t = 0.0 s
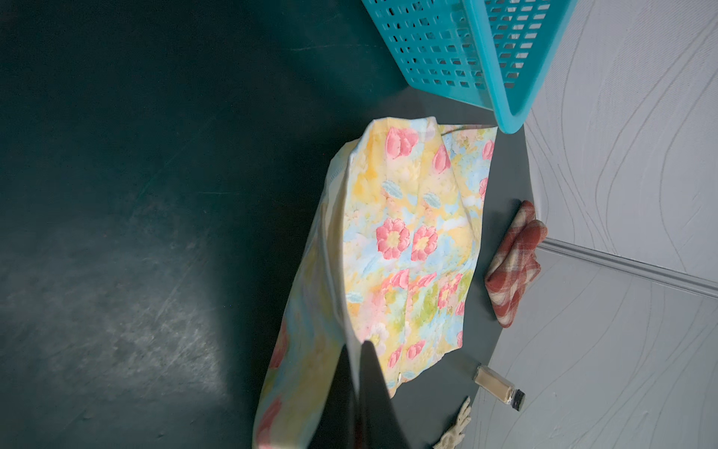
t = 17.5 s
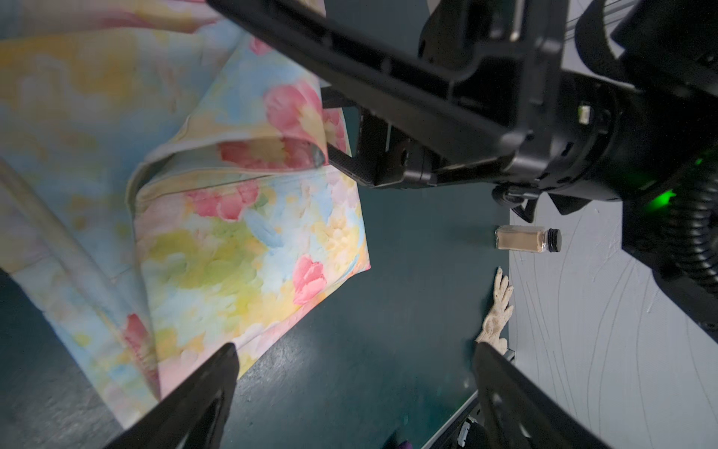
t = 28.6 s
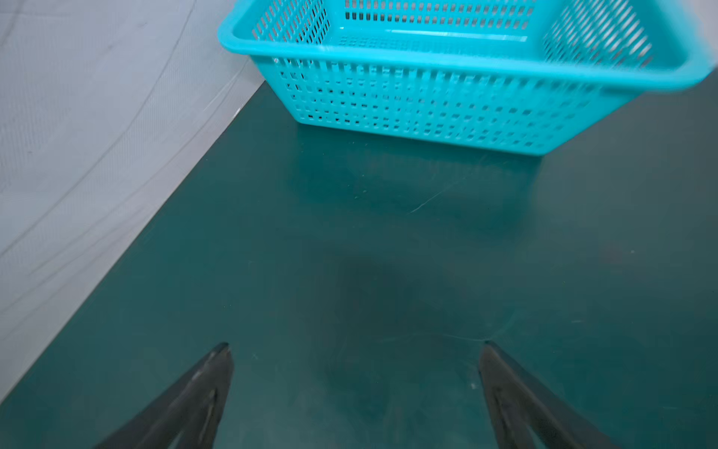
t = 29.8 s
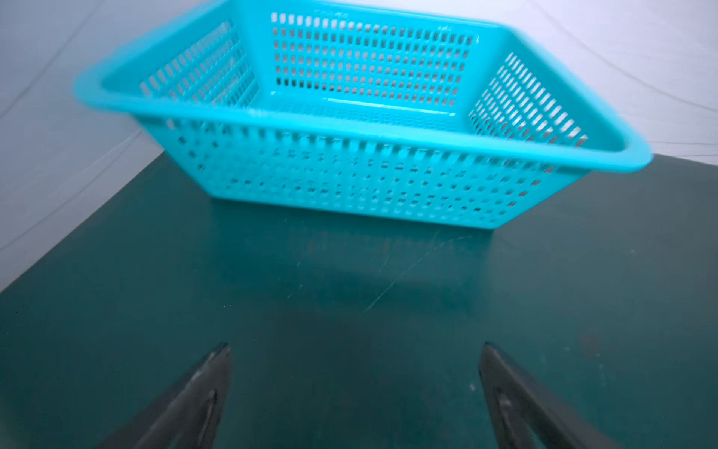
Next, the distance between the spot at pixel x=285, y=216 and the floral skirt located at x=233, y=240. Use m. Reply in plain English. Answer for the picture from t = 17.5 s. I get 0.035m.
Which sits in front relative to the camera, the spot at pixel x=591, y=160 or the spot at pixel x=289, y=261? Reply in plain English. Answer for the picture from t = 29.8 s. The spot at pixel x=591, y=160 is closest.
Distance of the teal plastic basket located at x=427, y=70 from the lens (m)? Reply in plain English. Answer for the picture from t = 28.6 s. 0.187m or so.
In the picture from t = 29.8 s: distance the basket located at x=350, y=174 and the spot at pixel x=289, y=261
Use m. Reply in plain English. They're about 0.082m apart.
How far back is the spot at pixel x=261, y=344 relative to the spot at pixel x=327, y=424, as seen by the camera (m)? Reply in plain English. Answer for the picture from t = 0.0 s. About 0.151m further away.
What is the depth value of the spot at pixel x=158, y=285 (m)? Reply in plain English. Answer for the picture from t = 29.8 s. 0.185m.
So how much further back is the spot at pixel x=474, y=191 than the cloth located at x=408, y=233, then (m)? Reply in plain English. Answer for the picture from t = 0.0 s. Around 0.099m deeper.
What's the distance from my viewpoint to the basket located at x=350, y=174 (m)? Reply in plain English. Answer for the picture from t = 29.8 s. 0.185m from the camera.
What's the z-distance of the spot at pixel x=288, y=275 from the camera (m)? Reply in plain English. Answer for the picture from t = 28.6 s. Maybe 0.219m.
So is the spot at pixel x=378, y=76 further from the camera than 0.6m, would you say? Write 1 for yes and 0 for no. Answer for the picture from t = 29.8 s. 0
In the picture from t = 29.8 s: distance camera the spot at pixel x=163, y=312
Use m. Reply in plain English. Roughly 0.173m from the viewpoint.
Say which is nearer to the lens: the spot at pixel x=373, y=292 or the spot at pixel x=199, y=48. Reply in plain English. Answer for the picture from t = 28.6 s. The spot at pixel x=373, y=292, it seems.
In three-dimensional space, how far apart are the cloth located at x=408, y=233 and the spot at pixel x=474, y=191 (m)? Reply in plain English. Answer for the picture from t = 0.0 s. 0.141m or so.
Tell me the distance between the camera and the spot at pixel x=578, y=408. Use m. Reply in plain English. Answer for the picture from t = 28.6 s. 0.159m or so.
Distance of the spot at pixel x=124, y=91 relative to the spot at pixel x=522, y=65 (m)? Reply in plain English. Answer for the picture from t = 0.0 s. Approximately 0.285m.
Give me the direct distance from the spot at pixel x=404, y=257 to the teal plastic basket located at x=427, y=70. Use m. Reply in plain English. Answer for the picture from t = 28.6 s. 0.138m or so.
